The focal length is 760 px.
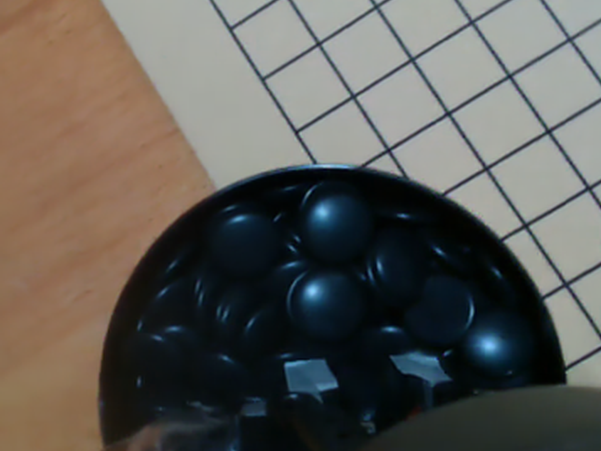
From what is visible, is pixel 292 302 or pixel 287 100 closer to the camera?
pixel 292 302

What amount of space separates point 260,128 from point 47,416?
126 mm

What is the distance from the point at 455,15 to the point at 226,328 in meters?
0.137

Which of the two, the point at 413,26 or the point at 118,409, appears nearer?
the point at 118,409

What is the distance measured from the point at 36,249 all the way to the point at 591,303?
19.1 cm

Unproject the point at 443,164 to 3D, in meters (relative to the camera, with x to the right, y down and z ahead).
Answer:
(0.049, -0.021, 0.266)

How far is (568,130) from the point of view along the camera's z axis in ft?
0.873

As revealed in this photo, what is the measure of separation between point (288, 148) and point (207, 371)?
0.282 feet

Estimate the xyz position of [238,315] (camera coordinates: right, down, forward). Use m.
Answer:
(-0.018, 0.026, 0.222)

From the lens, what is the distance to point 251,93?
0.271 metres

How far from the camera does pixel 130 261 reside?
0.879 ft

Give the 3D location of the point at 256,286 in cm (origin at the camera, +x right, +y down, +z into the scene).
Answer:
(-1.3, 1.8, 22.5)

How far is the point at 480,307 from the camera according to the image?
224mm

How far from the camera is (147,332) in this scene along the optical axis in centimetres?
22.9

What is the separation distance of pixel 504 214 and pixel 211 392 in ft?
0.377

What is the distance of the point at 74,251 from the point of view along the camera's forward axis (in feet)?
0.882

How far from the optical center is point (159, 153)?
271 millimetres

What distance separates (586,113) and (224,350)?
0.477 ft

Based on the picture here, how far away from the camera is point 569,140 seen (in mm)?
266

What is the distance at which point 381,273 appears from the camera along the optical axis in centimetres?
22.1

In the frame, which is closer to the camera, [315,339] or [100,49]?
[315,339]
